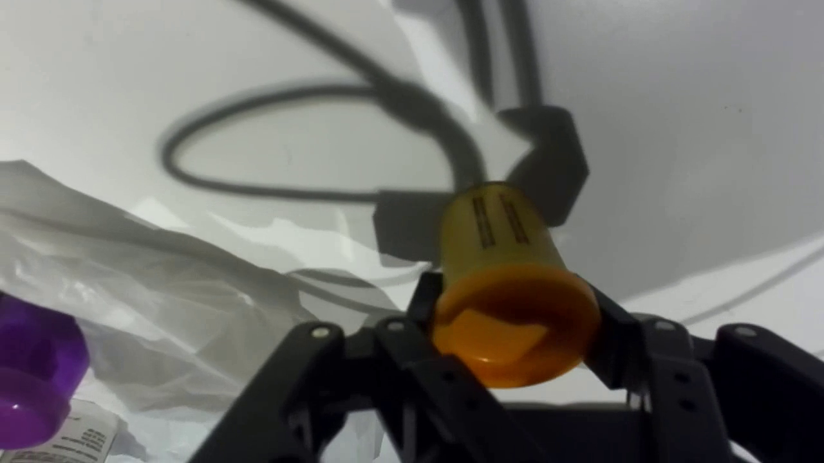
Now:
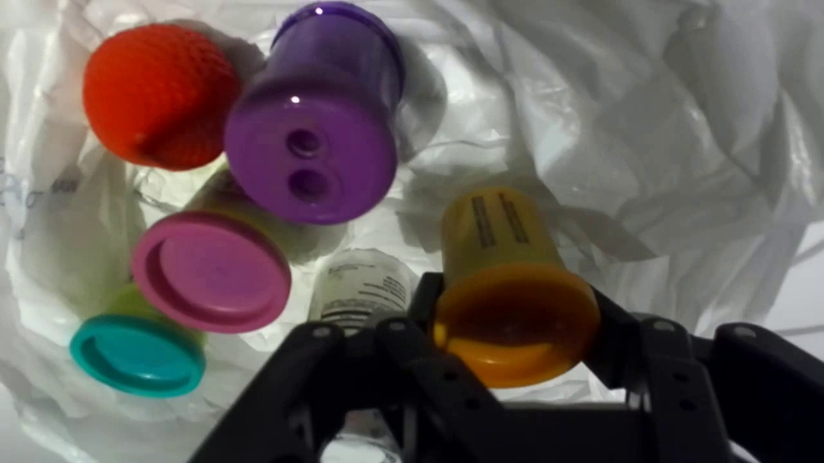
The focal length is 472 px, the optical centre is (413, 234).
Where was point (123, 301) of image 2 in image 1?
out of view
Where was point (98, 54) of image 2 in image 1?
out of view
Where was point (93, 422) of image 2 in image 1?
out of view
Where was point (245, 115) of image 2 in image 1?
out of view
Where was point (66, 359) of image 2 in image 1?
out of view
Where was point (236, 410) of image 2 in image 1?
on the gripper
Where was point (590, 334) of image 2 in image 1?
on the gripper
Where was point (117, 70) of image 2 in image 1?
out of view
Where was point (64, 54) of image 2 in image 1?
out of view
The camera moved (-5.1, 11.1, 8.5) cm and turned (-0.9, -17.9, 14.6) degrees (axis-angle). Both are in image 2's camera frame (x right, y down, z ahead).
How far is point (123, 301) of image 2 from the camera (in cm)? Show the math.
Same point in image 1: out of view, so can't triangulate
Depth by eye ≈ 18.9 cm
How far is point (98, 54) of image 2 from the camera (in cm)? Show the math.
Same point in image 1: out of view, so can't triangulate
Depth by eye ≈ 13.5 cm
